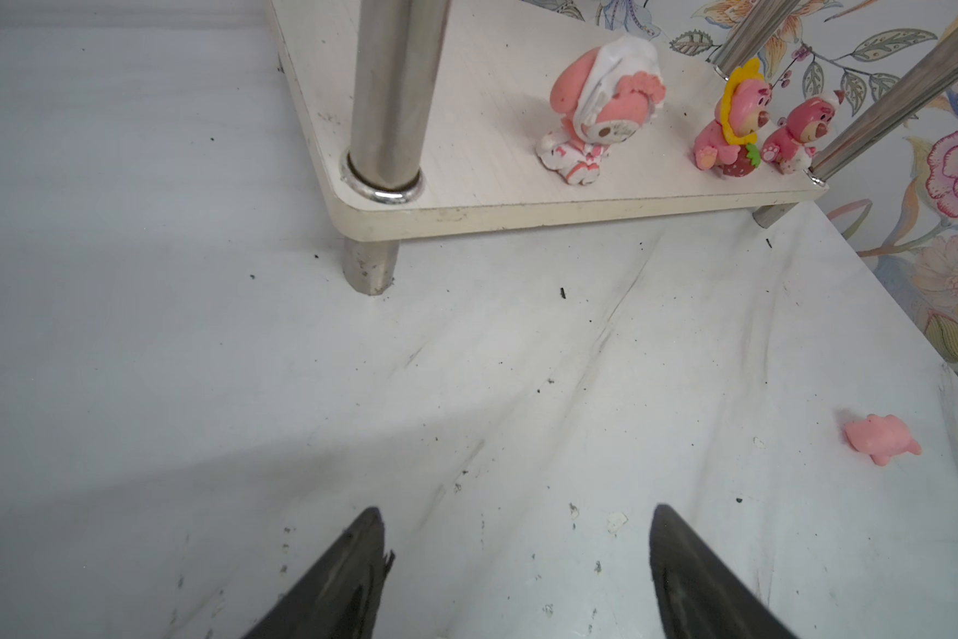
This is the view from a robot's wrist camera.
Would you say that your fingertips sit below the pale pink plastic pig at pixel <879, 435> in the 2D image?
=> Yes
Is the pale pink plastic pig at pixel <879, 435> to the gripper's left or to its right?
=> Right
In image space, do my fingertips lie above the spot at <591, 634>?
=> Yes
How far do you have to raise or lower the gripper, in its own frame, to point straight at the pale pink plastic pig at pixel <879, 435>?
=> Down: 0.116 meters
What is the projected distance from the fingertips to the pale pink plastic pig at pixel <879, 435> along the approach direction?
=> 0.152 meters
